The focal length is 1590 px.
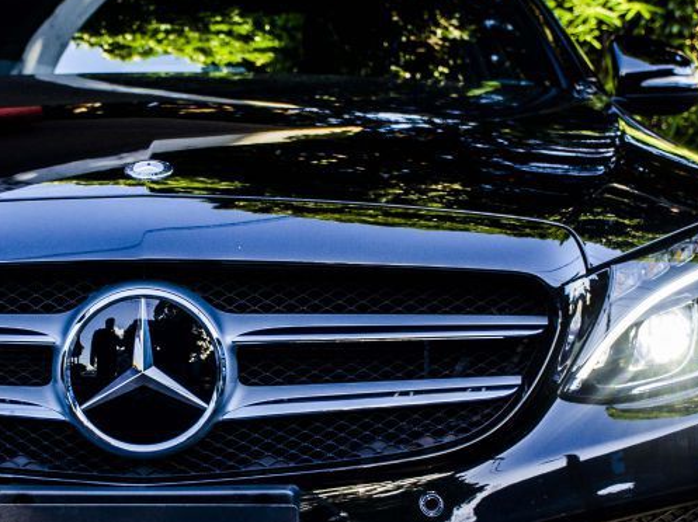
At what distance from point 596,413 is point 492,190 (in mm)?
386

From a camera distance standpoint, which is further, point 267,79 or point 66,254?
point 267,79

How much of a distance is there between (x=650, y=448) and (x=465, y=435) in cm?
24

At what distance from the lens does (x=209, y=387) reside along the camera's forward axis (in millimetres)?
2038

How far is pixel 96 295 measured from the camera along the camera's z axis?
2.05m

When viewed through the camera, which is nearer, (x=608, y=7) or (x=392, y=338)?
(x=392, y=338)

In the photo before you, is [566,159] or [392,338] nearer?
[392,338]

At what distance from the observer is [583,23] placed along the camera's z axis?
7.16 meters

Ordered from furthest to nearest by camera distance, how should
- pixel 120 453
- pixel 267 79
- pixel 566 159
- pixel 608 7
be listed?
pixel 608 7
pixel 267 79
pixel 566 159
pixel 120 453

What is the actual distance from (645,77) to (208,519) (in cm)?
175

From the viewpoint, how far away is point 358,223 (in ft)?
7.20

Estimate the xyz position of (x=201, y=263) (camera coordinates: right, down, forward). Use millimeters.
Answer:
(-194, 3, 2086)

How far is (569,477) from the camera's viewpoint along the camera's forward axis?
2.07 metres

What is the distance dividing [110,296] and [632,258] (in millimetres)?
717

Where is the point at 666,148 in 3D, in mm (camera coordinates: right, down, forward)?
(529, -188, 2731)

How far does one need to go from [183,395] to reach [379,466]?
0.27 m

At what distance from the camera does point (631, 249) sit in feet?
7.31

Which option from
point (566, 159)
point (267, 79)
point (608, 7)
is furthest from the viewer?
point (608, 7)

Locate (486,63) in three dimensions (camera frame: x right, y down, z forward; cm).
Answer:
(29, -42, 346)

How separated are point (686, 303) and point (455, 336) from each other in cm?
32

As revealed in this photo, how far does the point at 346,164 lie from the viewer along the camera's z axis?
238cm

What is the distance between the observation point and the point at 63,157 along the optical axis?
236 cm

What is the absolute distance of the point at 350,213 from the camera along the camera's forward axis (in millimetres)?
2210
